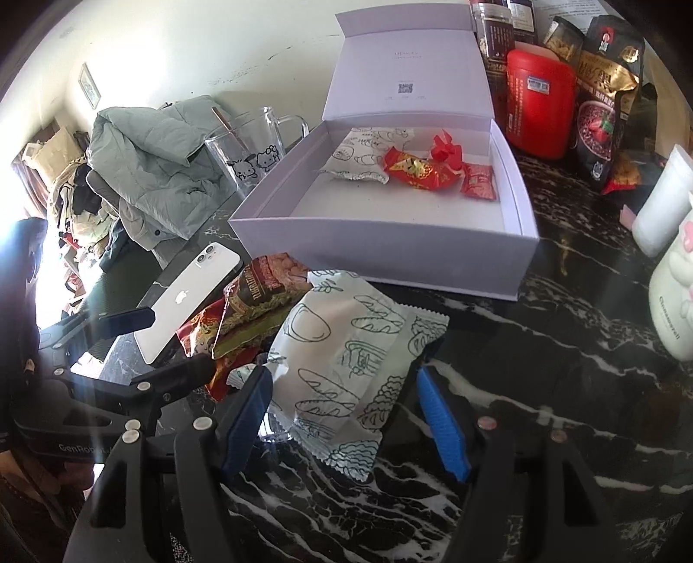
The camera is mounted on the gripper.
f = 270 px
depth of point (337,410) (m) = 0.110
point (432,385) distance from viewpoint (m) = 0.101
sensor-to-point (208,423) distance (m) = 0.072
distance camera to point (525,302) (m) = 0.160
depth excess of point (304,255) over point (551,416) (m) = 0.087
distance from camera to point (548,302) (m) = 0.154
